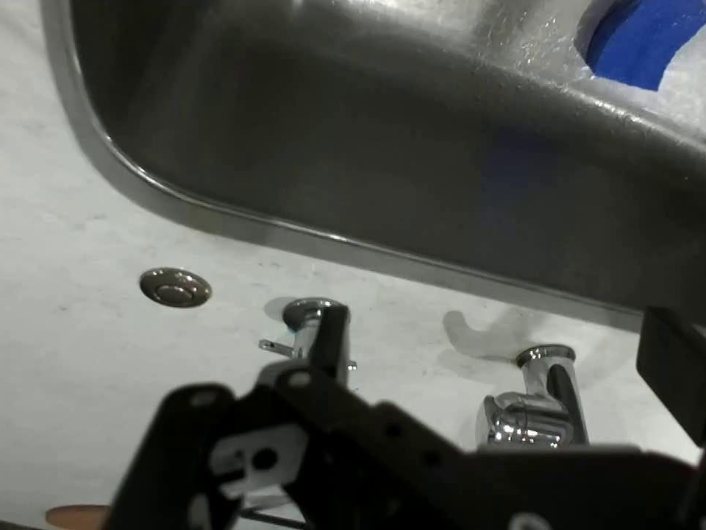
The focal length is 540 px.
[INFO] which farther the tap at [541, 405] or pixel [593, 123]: Pixel [593, 123].
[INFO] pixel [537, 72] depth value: 50.1 cm.
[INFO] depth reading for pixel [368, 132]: 42.5 cm.
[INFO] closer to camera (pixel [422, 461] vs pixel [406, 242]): Pixel [422, 461].
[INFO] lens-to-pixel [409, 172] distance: 42.1 cm.
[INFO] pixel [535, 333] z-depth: 42.3 cm.
